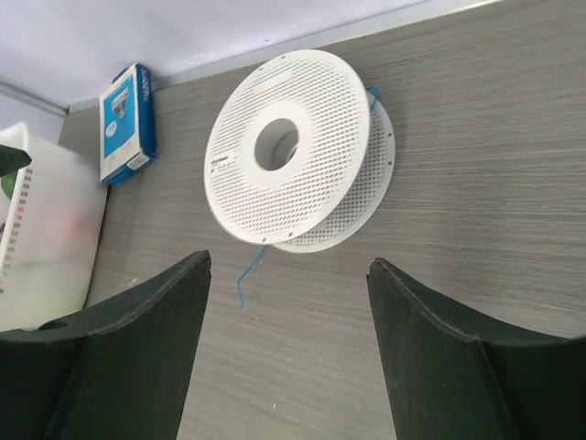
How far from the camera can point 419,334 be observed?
3.59 inches

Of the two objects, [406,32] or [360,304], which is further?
[406,32]

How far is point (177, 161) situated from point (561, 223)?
48.6 cm

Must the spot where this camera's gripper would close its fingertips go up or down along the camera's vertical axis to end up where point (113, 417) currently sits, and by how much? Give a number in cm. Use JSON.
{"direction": "down", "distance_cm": 2.4}

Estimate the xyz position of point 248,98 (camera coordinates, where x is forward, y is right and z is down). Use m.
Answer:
(0.393, -0.050, -0.133)

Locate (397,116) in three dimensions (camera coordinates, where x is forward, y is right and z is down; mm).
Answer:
(362, 105, -104)

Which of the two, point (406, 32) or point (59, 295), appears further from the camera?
point (59, 295)

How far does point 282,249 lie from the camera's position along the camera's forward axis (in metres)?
0.407

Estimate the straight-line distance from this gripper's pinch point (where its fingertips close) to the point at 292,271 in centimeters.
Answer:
24.7

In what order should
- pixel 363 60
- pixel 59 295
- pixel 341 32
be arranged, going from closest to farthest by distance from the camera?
pixel 363 60 < pixel 341 32 < pixel 59 295

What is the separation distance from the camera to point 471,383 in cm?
6.5

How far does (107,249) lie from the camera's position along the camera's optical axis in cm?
61.2

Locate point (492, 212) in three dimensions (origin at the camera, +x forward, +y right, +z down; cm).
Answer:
(29.6, 16.4, -0.6)

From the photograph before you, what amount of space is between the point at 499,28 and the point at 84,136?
2.559 ft

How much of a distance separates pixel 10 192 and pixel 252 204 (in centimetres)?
60.0

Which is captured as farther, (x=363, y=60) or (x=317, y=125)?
(x=363, y=60)

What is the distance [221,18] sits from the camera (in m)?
0.478

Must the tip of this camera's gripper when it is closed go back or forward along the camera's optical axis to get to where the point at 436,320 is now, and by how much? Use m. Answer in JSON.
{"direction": "back", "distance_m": 0.067}

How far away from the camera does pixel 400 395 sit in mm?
107

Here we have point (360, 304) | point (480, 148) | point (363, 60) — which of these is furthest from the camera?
point (363, 60)

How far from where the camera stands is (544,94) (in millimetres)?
292

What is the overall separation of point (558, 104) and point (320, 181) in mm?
201

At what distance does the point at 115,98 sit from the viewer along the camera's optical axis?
64.6 centimetres

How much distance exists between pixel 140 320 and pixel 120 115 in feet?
2.101

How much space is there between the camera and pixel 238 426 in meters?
0.390

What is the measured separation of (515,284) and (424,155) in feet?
0.448

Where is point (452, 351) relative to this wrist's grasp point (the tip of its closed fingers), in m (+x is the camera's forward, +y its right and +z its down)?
(-0.077, 0.035, 0.009)
